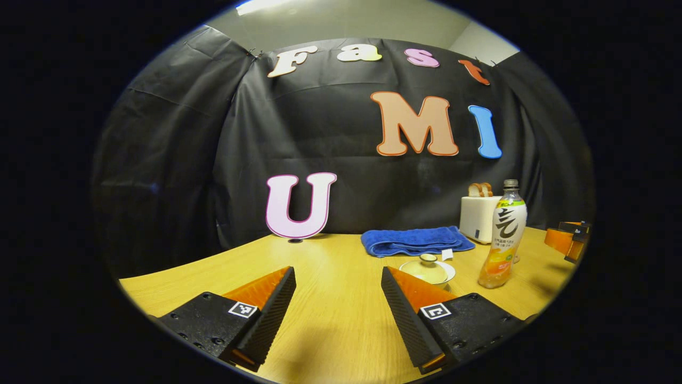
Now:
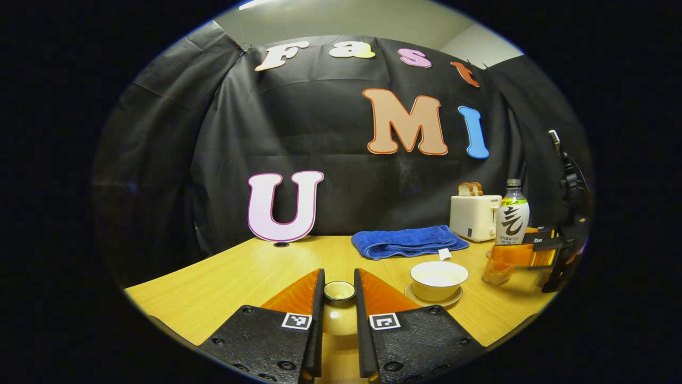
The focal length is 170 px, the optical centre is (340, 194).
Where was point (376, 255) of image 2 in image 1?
[381, 252]
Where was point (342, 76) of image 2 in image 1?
[351, 80]
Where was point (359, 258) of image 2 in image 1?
[364, 255]
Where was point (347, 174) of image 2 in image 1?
[358, 175]
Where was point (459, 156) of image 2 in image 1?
[471, 156]
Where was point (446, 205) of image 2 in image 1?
[457, 205]
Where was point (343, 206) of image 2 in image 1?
[356, 205]
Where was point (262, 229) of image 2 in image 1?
[278, 227]
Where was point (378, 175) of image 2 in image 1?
[388, 176]
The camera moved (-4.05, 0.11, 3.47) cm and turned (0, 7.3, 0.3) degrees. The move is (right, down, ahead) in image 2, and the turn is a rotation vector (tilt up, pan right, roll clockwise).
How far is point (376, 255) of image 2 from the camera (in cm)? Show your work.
Match in image 1: (381, 252)
Lens distortion: too large to triangulate
Depth ≈ 43.5 cm
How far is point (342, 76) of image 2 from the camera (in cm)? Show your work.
Match in image 1: (351, 80)
Lens distortion: too large to triangulate
Depth ≈ 60.8 cm
